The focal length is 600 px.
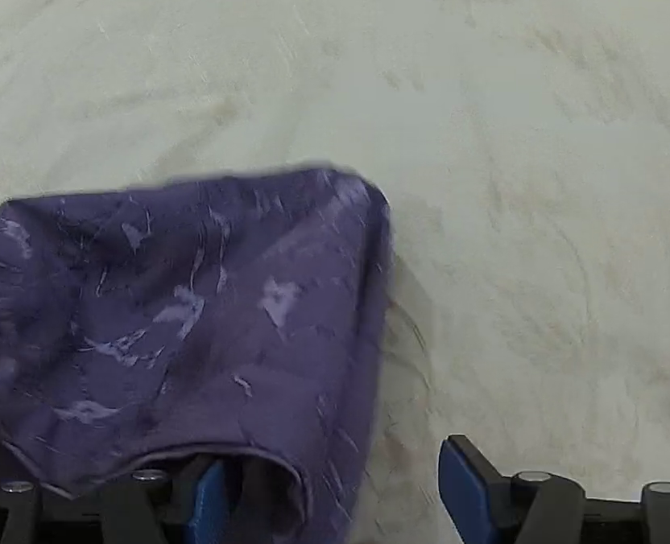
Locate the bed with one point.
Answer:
[617, 145]

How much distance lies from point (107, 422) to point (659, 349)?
18.7 centimetres

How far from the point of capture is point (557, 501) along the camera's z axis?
0.281 ft

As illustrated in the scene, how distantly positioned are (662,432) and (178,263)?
17.0cm

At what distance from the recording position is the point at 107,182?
11.70 inches

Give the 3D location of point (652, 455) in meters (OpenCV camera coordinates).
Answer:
(0.100, 0.056, 0.164)

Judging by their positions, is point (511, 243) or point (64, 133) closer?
point (511, 243)

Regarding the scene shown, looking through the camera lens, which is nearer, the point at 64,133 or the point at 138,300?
the point at 138,300

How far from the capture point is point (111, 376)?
0.576ft

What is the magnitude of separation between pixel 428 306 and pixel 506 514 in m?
0.127

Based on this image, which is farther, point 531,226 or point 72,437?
point 531,226

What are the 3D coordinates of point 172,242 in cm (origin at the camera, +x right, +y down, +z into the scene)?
(-5.5, -1.0, 19.9)

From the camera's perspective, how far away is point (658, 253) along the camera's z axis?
8.90 inches

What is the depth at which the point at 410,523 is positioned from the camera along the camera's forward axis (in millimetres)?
162

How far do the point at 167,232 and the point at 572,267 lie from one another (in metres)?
0.152

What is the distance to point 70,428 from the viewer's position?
162 millimetres

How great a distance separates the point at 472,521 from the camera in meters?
0.100

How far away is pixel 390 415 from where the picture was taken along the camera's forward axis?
0.608ft
